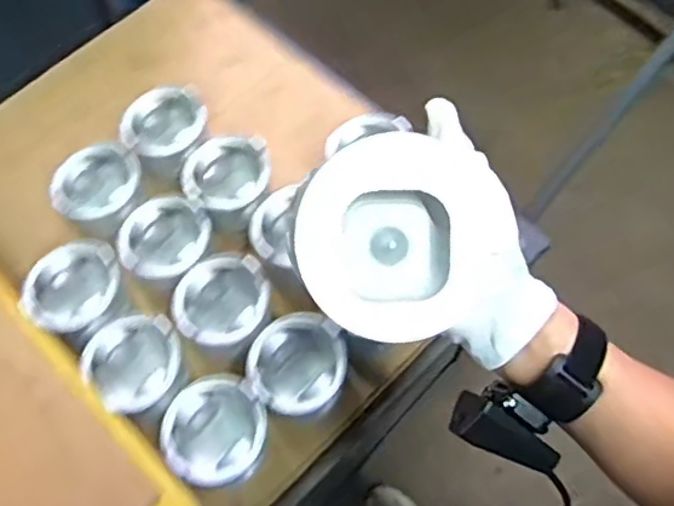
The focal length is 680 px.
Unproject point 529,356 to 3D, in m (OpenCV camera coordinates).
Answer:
(0.116, 0.063, 0.412)

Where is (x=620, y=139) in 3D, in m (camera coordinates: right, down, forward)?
(0.677, -0.271, 1.640)

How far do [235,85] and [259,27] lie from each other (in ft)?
0.307

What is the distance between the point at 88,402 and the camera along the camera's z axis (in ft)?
2.238

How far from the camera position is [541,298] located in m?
0.419

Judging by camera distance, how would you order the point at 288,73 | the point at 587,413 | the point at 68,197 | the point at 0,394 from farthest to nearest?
the point at 288,73 → the point at 68,197 → the point at 0,394 → the point at 587,413

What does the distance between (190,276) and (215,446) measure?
18.7 centimetres

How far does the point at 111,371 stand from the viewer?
74.2 centimetres

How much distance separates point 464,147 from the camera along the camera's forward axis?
400mm

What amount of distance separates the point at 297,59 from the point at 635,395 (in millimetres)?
746

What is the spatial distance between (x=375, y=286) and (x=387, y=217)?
3.7cm

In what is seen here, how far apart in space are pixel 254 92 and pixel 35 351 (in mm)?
522

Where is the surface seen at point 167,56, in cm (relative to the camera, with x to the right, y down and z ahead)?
(-25.5, -29.5, 100.9)

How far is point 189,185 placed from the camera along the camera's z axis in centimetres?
79.9

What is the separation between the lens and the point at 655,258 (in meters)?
1.522

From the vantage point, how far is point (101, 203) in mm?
837

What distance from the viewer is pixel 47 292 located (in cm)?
76.6

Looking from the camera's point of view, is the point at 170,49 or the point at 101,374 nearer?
the point at 101,374

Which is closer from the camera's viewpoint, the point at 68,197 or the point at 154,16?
the point at 68,197

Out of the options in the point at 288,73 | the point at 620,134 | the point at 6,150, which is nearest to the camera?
the point at 6,150

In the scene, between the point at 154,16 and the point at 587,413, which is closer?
the point at 587,413

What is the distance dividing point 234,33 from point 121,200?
345 mm

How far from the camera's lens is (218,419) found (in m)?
0.723
